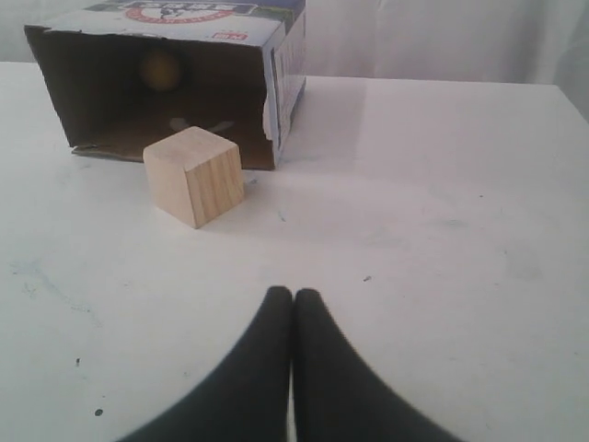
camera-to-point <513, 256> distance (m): 0.36
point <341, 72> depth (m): 0.76
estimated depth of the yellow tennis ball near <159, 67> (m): 0.62
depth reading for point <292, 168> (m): 0.48
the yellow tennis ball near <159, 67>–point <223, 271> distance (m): 0.38
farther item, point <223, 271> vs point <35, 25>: point <35, 25>
